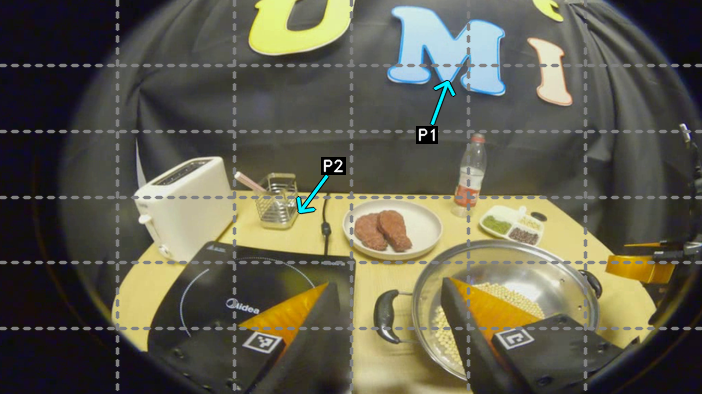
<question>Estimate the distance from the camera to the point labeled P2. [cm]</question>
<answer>56.8</answer>
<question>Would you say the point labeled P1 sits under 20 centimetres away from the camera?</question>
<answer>No</answer>
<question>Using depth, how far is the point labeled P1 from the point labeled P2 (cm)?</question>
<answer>56.6</answer>
